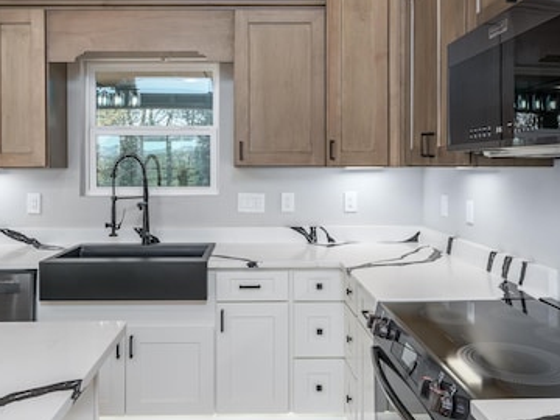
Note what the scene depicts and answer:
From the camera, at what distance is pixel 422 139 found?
2124mm

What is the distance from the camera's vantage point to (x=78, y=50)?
254 centimetres

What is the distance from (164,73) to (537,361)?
2.47 m

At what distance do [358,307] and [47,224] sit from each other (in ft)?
6.26

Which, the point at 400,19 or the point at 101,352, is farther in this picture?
the point at 400,19

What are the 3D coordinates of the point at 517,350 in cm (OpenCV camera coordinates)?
(60, 35, 132)

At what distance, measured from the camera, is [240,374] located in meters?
2.44

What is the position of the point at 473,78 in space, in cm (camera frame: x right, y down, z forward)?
(60, -41, 151)

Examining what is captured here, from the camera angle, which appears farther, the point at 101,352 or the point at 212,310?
the point at 212,310

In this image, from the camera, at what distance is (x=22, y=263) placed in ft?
7.76

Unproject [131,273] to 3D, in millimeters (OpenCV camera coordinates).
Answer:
(-702, 290, 2333)

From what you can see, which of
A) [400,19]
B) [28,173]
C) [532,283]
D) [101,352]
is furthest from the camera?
[28,173]

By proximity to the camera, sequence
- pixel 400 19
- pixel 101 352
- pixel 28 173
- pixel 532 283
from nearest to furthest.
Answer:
pixel 101 352 < pixel 532 283 < pixel 400 19 < pixel 28 173

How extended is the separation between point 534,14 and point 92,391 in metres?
1.45

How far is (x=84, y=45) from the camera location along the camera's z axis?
2.54 meters

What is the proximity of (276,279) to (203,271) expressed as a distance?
0.35 meters

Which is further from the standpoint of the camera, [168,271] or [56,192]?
[56,192]

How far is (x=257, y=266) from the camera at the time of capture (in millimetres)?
2393

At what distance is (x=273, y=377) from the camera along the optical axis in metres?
2.45

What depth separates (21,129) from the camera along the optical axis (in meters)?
2.54

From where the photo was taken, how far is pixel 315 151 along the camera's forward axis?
102 inches

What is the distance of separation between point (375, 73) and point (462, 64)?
0.81 metres

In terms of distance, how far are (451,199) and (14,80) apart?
7.85ft
